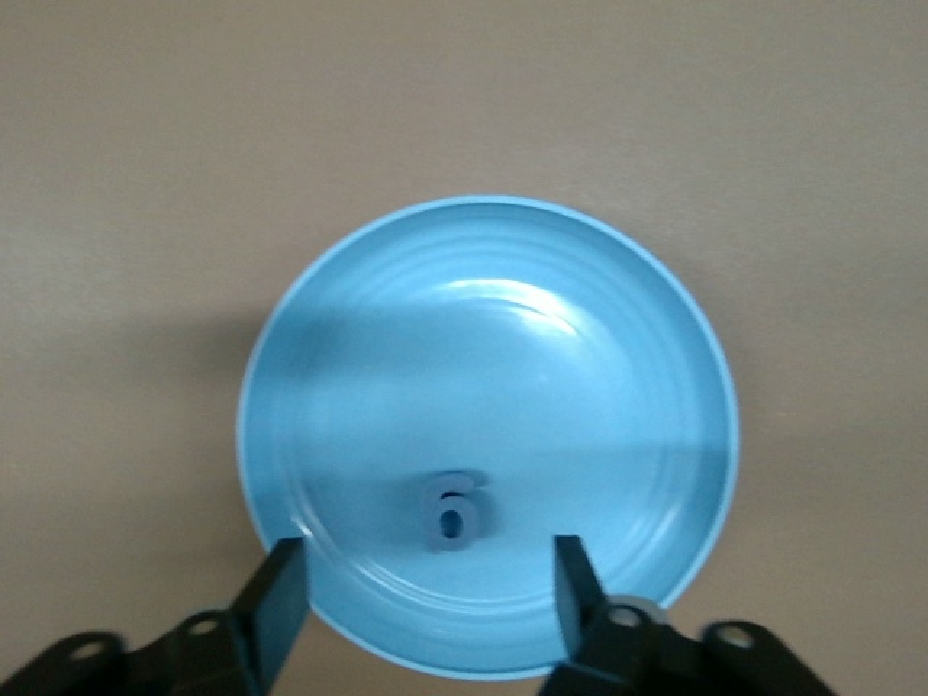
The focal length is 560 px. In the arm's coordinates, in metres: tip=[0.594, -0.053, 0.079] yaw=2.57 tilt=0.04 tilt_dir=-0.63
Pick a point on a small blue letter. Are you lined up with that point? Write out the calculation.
Small blue letter: pixel (453, 514)
Spot straight below the gripper: (447, 468)
Error right in the picture ≈ 0.001 m
Error up in the picture ≈ -0.021 m
Picture right, in the arm's axes = (cos(yaw), sin(yaw)) = (cos(2.57), sin(2.57)) = (-0.841, 0.541)
Picture up, in the arm's axes = (-sin(yaw), cos(yaw)) = (-0.541, -0.841)
Move = error right × picture right + error up × picture up = 0.001 × (-0.841, 0.541) + (-0.021) × (-0.541, -0.841) = (0.011, 0.018) m
Goal = tip + move = (0.594, -0.053) + (0.011, 0.018) = (0.605, -0.035) m
Distance to move = √(0.011² + 0.018²) = 0.021 m
Lined up (within 0.02 m)? 0.021 ≥ 0.02, so no
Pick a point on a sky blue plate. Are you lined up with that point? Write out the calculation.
Sky blue plate: pixel (580, 332)
Spot straight below the gripper: (447, 468)
Error right in the picture ≈ 0.056 m
Error up in the picture ≈ 0.057 m
Picture right, in the arm's axes = (cos(yaw), sin(yaw)) = (cos(2.57), sin(2.57)) = (-0.841, 0.541)
Picture up, in the arm's axes = (-sin(yaw), cos(yaw)) = (-0.541, -0.841)
Move = error right × picture right + error up × picture up = 0.056 × (-0.841, 0.541) + 0.057 × (-0.541, -0.841) = (-0.078, -0.018) m
Goal = tip + move = (0.594, -0.053) + (-0.078, -0.018) = (0.516, -0.071) m
Distance to move = √((-0.078)² + (-0.018)²) = 0.080 m
Lined up (within 0.02 m)? 0.080 ≥ 0.02, so no
